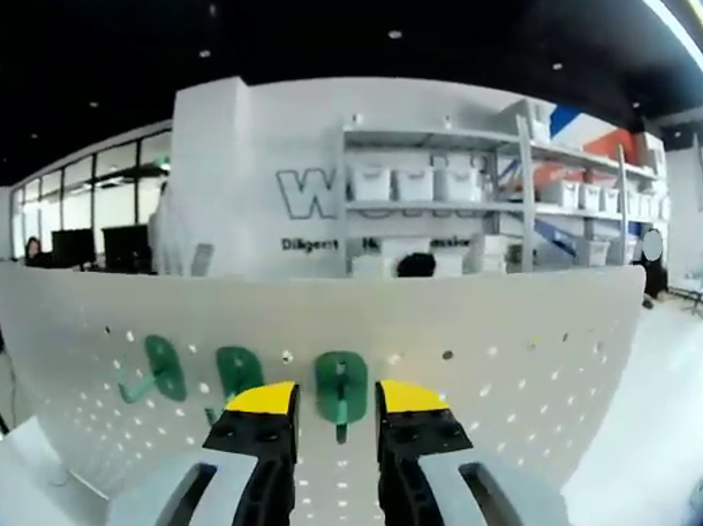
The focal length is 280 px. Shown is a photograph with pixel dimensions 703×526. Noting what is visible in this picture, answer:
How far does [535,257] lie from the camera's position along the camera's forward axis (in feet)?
8.438

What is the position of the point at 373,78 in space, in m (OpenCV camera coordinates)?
(0.236, -1.772, 2.338)

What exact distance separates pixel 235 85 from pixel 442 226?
7.884 ft

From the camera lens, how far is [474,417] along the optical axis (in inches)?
5.35

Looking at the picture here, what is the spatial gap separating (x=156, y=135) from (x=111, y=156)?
3.135 ft

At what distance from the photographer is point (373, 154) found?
2406 mm

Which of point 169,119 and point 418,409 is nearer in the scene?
point 418,409

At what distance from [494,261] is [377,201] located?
1090mm

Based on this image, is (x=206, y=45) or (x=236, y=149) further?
(x=236, y=149)

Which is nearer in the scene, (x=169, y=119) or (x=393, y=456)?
(x=393, y=456)

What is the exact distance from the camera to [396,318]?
127mm

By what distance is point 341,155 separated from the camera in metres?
1.865

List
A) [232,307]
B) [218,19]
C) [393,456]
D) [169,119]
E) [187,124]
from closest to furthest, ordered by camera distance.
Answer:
[393,456], [232,307], [218,19], [187,124], [169,119]

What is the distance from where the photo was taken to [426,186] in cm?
194.1

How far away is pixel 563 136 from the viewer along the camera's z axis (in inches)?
94.38

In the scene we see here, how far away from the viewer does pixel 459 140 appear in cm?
210.1

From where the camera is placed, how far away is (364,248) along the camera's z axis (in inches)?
101.95

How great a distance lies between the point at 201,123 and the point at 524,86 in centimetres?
329.9

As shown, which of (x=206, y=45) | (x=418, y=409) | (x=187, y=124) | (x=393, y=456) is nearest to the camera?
(x=393, y=456)

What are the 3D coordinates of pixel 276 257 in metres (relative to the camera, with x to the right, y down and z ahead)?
(-0.704, -0.048, 2.637)

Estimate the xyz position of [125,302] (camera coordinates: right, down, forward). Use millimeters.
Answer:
(-132, 25, 128)

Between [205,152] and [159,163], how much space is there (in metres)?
1.288

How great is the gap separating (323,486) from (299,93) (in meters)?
2.891
